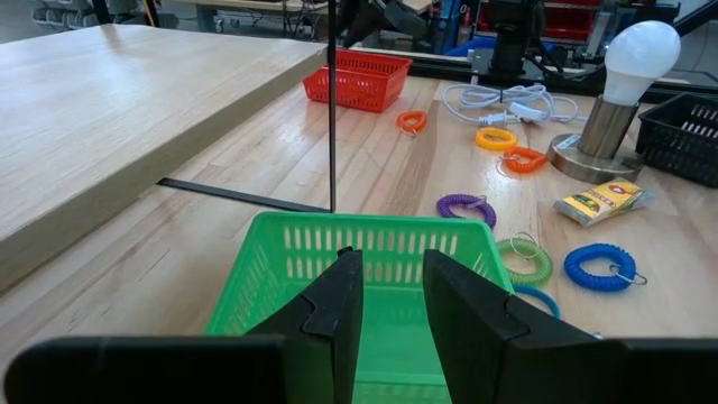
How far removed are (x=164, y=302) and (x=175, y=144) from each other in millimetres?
167

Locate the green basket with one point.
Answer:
[370,253]

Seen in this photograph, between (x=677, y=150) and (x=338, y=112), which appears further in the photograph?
(x=338, y=112)

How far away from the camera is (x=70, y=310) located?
0.25 m

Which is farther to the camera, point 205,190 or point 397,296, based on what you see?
point 205,190

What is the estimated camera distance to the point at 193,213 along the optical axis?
13.43 inches

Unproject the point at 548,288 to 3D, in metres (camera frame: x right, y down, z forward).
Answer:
(0.140, 0.063, 0.272)

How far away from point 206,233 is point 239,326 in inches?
5.64

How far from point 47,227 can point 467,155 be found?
1.349 feet

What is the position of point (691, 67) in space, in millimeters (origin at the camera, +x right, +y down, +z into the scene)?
(2998, -1251, 3272)

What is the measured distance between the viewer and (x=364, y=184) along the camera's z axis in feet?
1.27

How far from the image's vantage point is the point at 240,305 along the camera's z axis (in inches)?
8.02

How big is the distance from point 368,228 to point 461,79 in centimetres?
53.7

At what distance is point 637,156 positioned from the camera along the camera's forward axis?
416 millimetres

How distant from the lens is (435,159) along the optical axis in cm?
43.0

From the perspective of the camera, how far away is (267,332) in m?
0.06

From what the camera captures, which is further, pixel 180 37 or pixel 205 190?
pixel 205 190

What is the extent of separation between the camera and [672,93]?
61.0 centimetres
